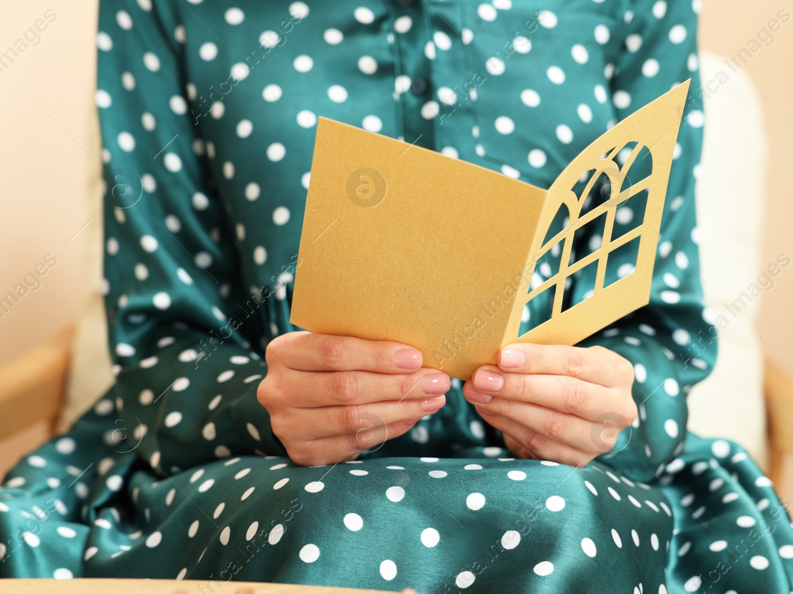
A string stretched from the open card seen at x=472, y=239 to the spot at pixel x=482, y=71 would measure 26.4 cm.
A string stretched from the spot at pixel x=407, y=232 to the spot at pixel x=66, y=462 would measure 37.0 cm.
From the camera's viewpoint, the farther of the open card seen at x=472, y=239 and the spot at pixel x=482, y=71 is the spot at pixel x=482, y=71.
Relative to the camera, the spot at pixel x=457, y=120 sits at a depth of 70.3 cm.
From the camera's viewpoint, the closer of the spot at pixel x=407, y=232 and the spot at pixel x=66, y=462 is the spot at pixel x=407, y=232.
